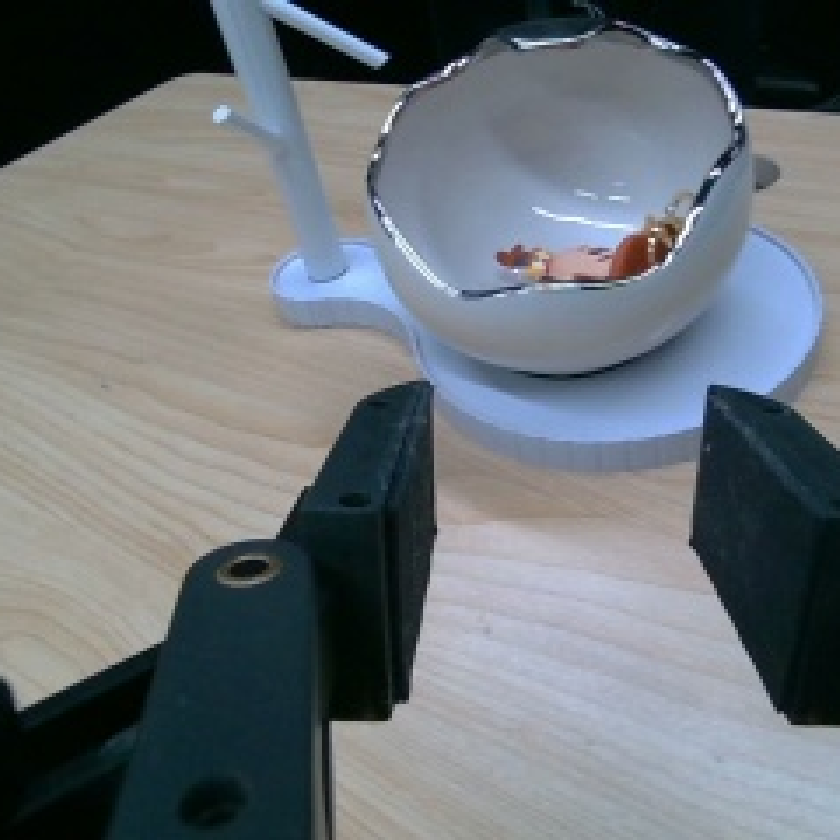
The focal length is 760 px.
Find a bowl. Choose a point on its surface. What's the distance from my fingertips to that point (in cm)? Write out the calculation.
Where the fingertips would meet: pixel (566, 464), depth ≈ 11.2 cm
Bowl: pixel (561, 166), depth ≈ 32.4 cm
Ahead = object depth − fingertip depth = 32.4 − 11.2 = 21.2 cm
Right of the fingertips ≈ 1.5 cm
Down from the fingertips ≈ -11.4 cm
Total distance = √(ahead² + right² + down²) = √(21.2² + 1.5² + (-11.4)²) = 24.1 cm
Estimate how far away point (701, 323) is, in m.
0.302
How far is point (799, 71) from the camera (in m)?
1.906
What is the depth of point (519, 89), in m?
0.303
